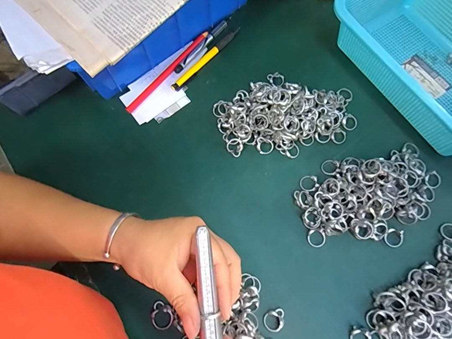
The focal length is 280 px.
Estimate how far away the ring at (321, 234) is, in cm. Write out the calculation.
Edge pixels: (306, 238), (326, 238)
Actual size across the view: about 2.3 cm
Size in pixels = 326 - 306 = 20 px
Depth = focal length * actual size / size in pixels = 280 * 2.3 / 20 = 32.2 cm
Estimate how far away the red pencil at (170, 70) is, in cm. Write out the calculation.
Edge pixels: (127, 111), (207, 32)
Actual size across the view: about 15.6 cm
Size in pixels = sqrt((207 - 127)^2 + (111 - 32)^2) = 112 px
Depth = focal length * actual size / size in pixels = 280 * 15.6 / 112 = 39.0 cm
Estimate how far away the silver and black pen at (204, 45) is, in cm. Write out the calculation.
Edge pixels: (174, 72), (231, 16)
Actual size across the view: about 11.6 cm
Size in pixels = sqrt((231 - 174)^2 + (72 - 16)^2) = 80 px
Depth = focal length * actual size / size in pixels = 280 * 11.6 / 80 = 40.6 cm
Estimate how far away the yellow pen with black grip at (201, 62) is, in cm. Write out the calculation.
Edge pixels: (173, 89), (240, 27)
Actual size across the view: about 13.0 cm
Size in pixels = sqrt((240 - 173)^2 + (89 - 27)^2) = 91 px
Depth = focal length * actual size / size in pixels = 280 * 13.0 / 91 = 40.0 cm
